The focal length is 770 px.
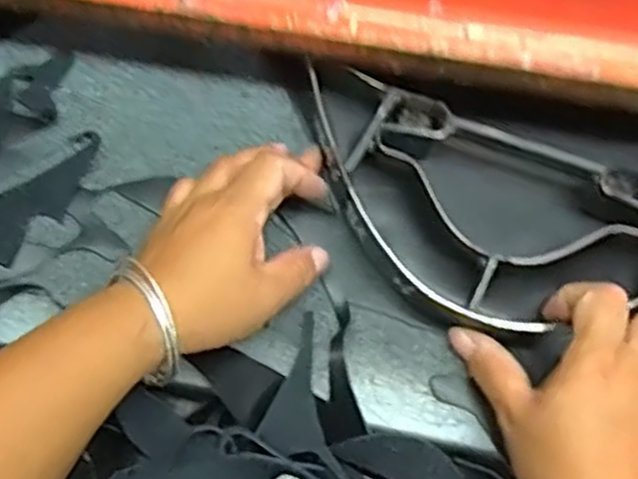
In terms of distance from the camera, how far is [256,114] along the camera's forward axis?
488 mm

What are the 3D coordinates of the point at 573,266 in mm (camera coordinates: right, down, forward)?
(138, 16, 457)

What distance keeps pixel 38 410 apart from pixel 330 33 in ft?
0.823

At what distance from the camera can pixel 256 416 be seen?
0.425 m

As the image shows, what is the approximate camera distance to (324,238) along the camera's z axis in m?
0.464

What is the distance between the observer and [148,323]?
0.371 meters

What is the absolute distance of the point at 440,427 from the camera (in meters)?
0.436

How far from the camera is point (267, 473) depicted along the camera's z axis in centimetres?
41.7

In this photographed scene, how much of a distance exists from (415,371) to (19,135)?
0.279 meters

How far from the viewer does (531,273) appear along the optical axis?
452 mm

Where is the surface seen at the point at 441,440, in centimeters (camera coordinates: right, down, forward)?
(6.5, 11.1, 43.5)

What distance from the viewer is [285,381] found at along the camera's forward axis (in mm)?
422

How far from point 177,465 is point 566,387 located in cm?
20.1

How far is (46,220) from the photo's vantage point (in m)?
0.448

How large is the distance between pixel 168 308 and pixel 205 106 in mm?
160

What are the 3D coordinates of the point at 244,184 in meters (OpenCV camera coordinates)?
(-0.041, -0.029, 0.411)

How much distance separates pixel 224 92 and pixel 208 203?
10.8cm

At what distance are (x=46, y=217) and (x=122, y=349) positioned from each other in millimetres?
128
